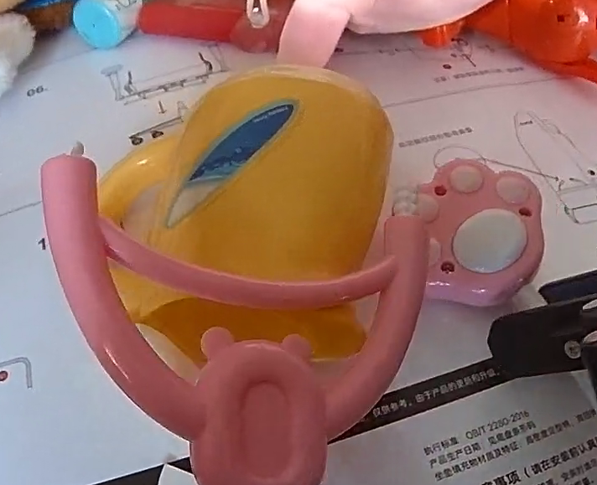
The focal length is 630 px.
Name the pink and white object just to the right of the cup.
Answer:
A paw-shaped plastic item
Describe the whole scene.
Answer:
A yellow plastic cup with a blue label lies on a printed instruction sheet, with a pink Y-shaped plastic piece in front of it. A pink and white paw-shaped item sits to the right, and various colourful items, including red and orange plastic ones, are along the top edge. Part of a black object shows at the right edge.
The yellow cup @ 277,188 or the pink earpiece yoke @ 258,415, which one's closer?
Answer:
The pink earpiece yoke
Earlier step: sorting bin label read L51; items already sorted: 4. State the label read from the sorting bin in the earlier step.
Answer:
The sorting bin label read L51.
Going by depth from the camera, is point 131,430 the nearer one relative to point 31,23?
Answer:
Yes
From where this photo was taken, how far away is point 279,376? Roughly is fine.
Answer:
12 cm
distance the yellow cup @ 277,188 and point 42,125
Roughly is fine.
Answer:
16 cm
